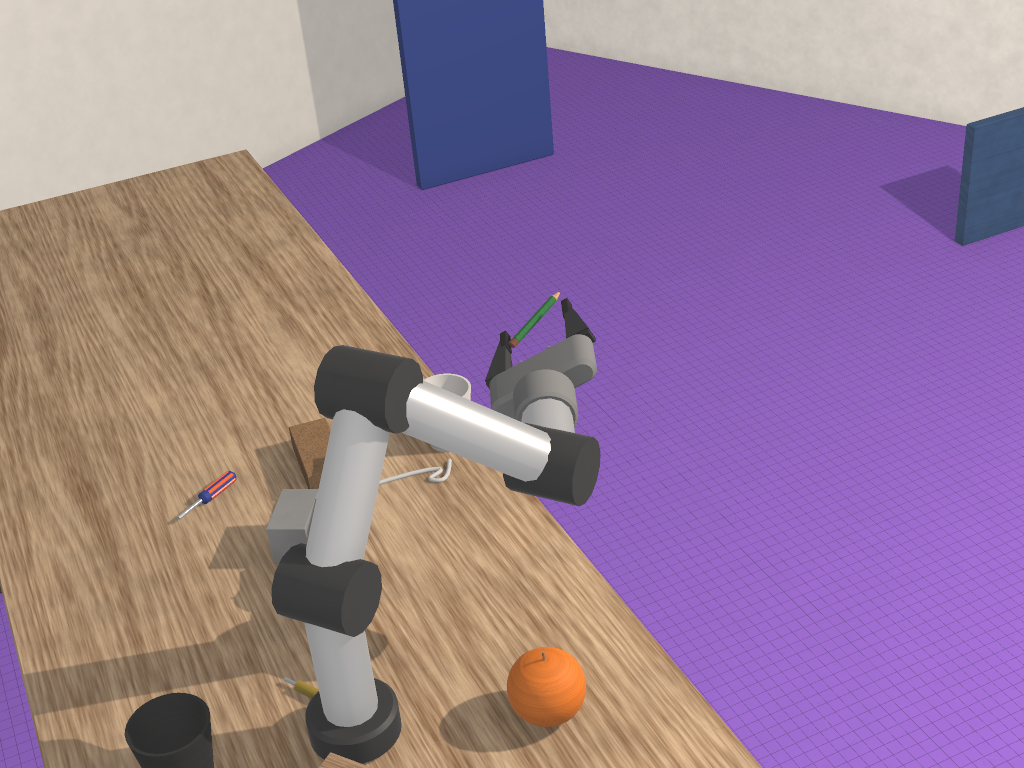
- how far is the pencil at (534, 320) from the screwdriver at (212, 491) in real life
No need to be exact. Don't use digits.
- Forty-four centimetres
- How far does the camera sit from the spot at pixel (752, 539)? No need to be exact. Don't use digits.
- Two hundred seventy-nine centimetres
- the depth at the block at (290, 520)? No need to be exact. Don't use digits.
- One hundred fifty-three centimetres
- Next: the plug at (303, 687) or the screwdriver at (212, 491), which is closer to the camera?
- The plug
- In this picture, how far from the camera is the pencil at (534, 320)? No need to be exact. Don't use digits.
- One hundred fifty-two centimetres
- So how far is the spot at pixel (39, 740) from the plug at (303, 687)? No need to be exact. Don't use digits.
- Twenty-six centimetres
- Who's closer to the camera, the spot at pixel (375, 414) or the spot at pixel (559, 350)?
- The spot at pixel (375, 414)
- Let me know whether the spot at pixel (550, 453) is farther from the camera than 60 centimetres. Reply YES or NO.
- YES
